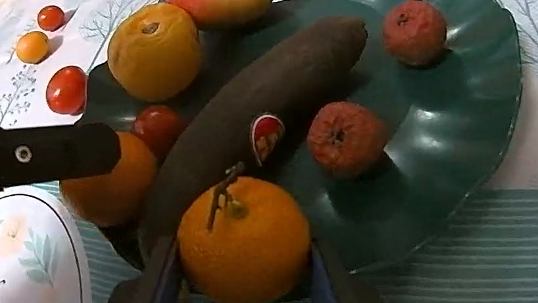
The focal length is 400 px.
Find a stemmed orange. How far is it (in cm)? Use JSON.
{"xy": [244, 242], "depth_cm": 10.4}
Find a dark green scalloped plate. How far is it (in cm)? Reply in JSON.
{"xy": [458, 98], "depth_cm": 15.5}
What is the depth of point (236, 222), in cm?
10.7
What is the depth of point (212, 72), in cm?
23.5
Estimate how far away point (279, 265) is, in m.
0.105
